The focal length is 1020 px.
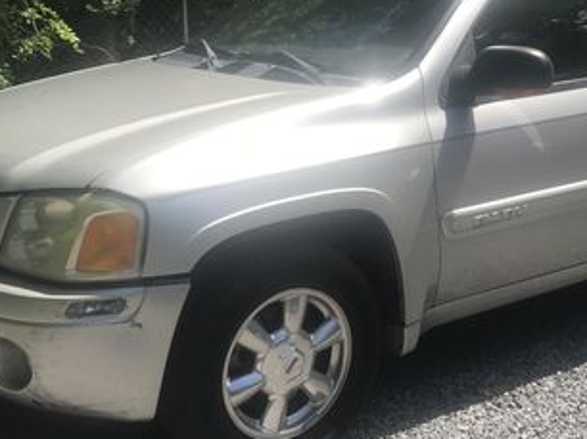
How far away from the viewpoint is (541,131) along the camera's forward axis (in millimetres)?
3952

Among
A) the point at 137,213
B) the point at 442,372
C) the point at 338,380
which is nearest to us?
the point at 137,213

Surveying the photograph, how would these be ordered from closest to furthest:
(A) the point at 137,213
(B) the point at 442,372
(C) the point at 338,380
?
(A) the point at 137,213 < (C) the point at 338,380 < (B) the point at 442,372

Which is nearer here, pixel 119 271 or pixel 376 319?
pixel 119 271

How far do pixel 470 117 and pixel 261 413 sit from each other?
1317mm

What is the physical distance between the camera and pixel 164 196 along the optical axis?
3092 millimetres

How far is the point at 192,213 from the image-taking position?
3127mm

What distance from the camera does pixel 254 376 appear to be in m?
3.44

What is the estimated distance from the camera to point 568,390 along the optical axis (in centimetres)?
418

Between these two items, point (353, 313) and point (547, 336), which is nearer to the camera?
point (353, 313)

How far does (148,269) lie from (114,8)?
4476 millimetres

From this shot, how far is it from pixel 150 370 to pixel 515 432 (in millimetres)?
1468

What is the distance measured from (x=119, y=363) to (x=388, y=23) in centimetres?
172

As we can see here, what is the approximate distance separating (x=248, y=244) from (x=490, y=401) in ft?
4.57

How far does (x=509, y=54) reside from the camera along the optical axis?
3.61 meters

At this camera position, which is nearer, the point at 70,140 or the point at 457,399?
the point at 70,140

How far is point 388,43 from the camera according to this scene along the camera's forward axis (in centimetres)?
387

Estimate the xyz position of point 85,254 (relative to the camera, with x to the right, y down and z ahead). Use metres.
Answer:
(-0.61, 0.10, 3.09)

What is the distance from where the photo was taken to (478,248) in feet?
12.7

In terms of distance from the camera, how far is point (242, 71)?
4.03 metres

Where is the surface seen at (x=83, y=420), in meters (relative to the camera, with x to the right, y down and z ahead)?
(-0.68, 0.66, 3.44)

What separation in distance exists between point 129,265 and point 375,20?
156 centimetres

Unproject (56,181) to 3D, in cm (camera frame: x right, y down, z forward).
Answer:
(-72, -12, 316)
